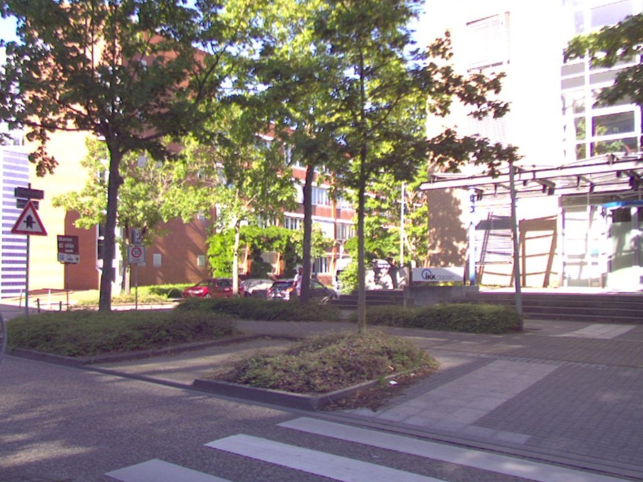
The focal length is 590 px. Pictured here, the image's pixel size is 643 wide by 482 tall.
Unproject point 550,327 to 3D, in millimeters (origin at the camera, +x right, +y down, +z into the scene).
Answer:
(5429, 2021, 14858)

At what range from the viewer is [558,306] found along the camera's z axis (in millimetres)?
16684

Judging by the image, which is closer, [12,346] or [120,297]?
[12,346]

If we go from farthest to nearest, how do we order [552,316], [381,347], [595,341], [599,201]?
[599,201]
[552,316]
[595,341]
[381,347]

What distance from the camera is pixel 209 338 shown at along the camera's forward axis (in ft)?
39.6

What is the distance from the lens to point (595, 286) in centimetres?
2123

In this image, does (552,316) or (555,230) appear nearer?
(552,316)

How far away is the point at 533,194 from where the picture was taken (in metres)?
21.9

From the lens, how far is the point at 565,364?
9068mm

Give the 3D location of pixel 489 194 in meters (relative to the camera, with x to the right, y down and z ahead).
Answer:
(6.58, -1.77, 24.40)

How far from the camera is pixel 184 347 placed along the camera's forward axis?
36.4ft

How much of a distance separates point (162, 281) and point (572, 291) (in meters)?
31.2

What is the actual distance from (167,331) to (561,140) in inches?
655

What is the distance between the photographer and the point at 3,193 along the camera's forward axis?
1285 inches

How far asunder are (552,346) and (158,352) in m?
7.14

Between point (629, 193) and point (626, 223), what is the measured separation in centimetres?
137

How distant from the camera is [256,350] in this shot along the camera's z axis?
11358mm

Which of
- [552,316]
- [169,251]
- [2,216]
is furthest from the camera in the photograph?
[169,251]

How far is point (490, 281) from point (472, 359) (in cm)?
1515

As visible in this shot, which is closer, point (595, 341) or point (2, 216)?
point (595, 341)

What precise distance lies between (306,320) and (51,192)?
29.3 m

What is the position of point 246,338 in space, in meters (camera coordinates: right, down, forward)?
(-1.63, 2.02, 12.59)

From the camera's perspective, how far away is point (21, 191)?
1321 inches
